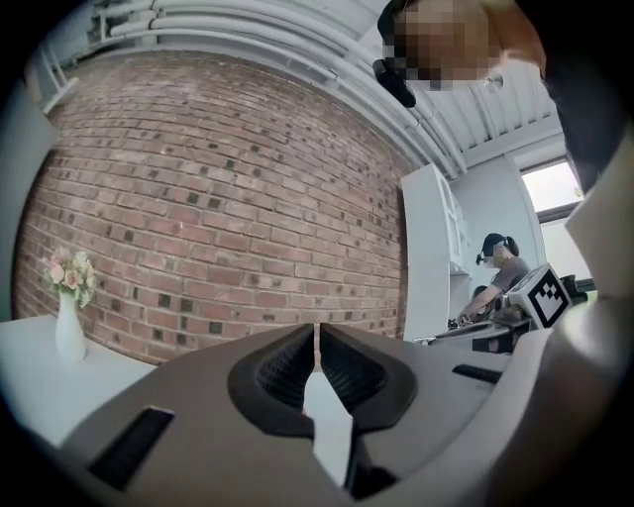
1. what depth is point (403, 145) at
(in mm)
1352 mm.
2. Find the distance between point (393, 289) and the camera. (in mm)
875 mm.
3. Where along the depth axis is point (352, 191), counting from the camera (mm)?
811 mm.
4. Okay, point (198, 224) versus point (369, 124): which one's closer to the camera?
Point (198, 224).
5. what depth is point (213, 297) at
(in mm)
431 mm.
